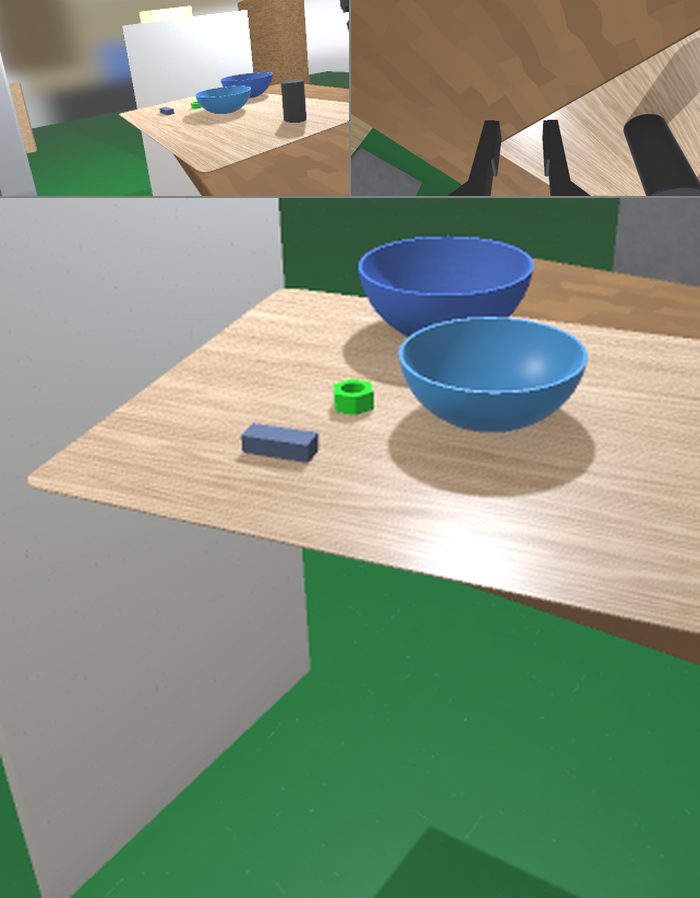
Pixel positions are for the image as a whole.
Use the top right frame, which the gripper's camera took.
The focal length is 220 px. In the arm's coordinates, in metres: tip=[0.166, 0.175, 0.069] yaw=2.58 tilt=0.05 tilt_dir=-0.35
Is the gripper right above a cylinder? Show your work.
Cylinder: at (659, 157)
Going straight down, the gripper lands at: (528, 54)
Offset right in the image ≈ 0.120 m
Offset up in the image ≈ -0.071 m
Image right, in the arm's axes = (cos(yaw), sin(yaw)) = (cos(2.58), sin(2.58)) = (-0.846, 0.533)
Image up, in the arm's axes = (-sin(yaw), cos(yaw)) = (-0.533, -0.846)
Move = offset right × image right + offset up × image up = 0.120 × (-0.846, 0.533) + (-0.071) × (-0.533, -0.846) = (-0.064, 0.124) m
Target = tip + move = (0.166, 0.175) + (-0.064, 0.124) = (0.102, 0.299) m
Distance to move = √((-0.064)² + 0.124²) = 0.140 m
Lined up (within 0.02 m)? 0.140 ≥ 0.02, so no
